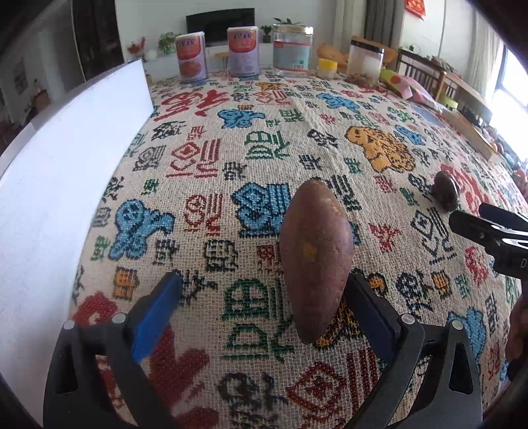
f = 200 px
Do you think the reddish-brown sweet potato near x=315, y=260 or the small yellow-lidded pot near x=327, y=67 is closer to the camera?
The reddish-brown sweet potato.
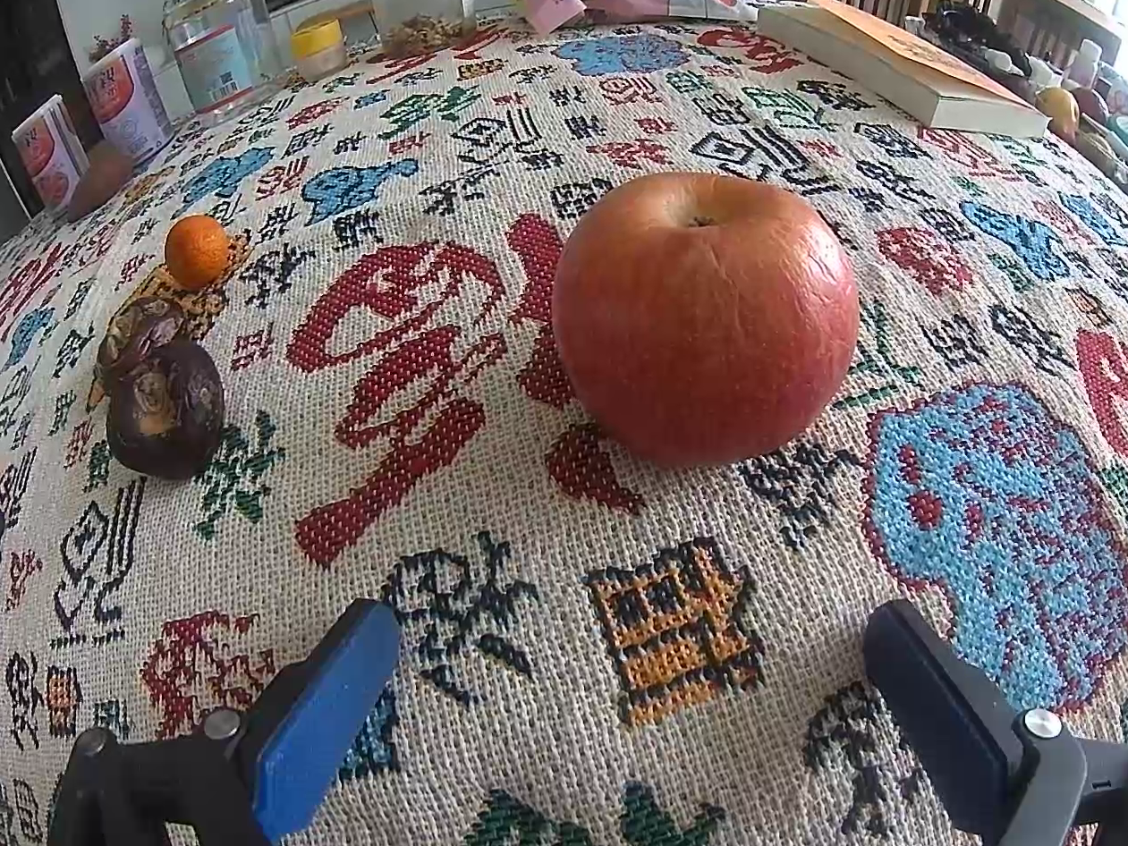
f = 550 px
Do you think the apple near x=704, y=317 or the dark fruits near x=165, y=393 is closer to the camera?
The apple.
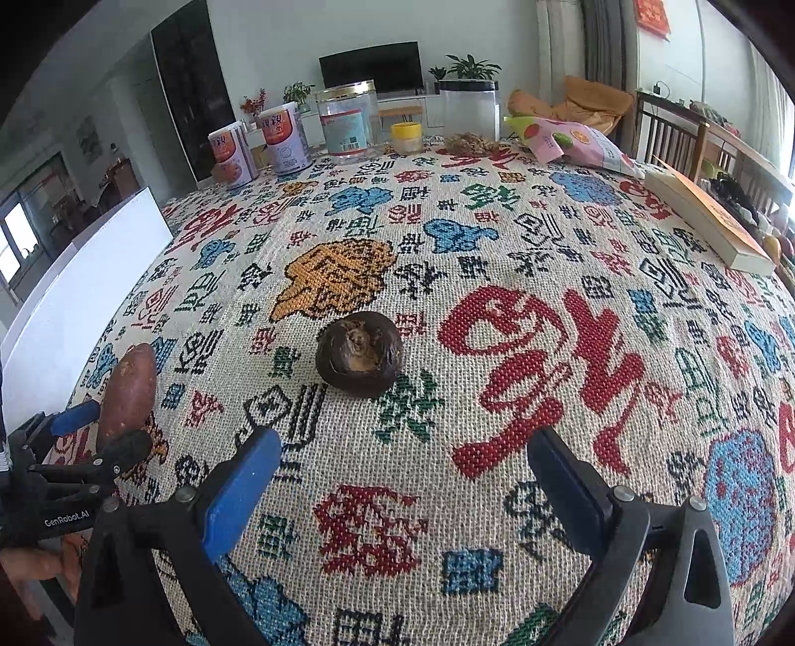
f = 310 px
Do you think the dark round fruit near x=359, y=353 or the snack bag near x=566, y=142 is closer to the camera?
The dark round fruit.
